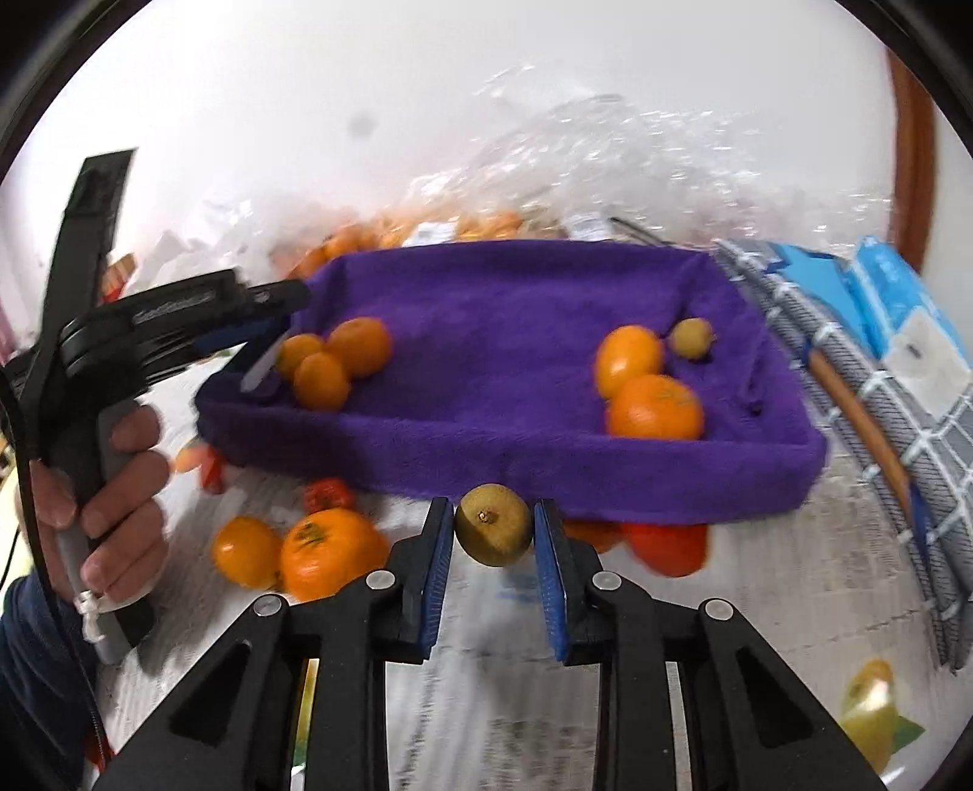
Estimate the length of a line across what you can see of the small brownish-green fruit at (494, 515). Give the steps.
Actual span ≈ 2.5 cm
Opposite edges: (494, 484), (494, 566)
Span in pixels = 566 - 484 = 82 px
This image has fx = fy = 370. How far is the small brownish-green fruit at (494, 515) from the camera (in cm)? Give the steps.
Depth = focal length · actual span / span in pixels = 370 · 2.5 / 82 = 11.3 cm
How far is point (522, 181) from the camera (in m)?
0.348
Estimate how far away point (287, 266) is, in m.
0.339
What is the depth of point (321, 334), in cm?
26.3
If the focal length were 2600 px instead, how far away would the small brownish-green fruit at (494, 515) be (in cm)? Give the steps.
Depth = focal length · actual span / span in pixels = 2600 · 2.5 / 82 = 79.3 cm
